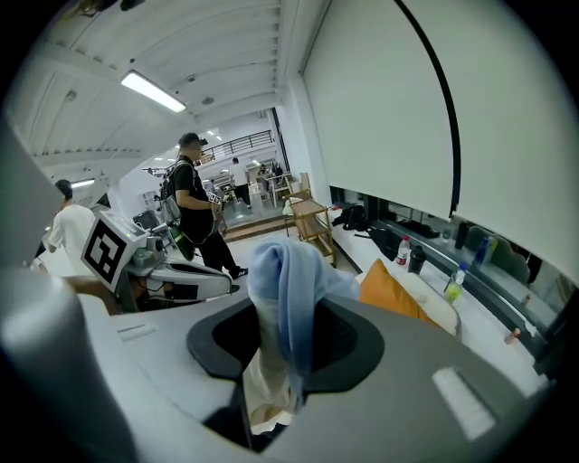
<question>Please identify which of the point at (x=399, y=240) and the point at (x=398, y=155) is nearest the camera.</question>
<answer>That's the point at (x=398, y=155).</answer>
<question>Please identify which of the point at (x=320, y=187) and the point at (x=293, y=187) is nearest the camera.</question>
<answer>That's the point at (x=320, y=187).</answer>
<question>Please identify which of the point at (x=327, y=129) and the point at (x=355, y=164) is nearest the camera.</question>
<answer>That's the point at (x=355, y=164).</answer>
<question>i need the depth for the point at (x=290, y=114)</question>
<answer>200 centimeters.</answer>
